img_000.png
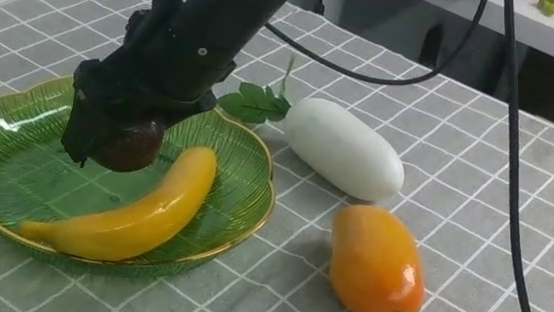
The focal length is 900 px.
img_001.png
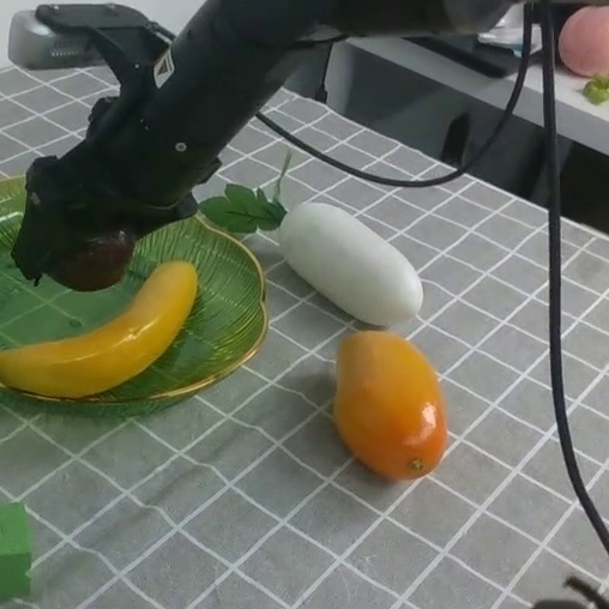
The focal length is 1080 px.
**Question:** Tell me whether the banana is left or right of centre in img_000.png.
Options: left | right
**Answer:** left

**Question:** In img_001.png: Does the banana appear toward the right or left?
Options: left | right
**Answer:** left

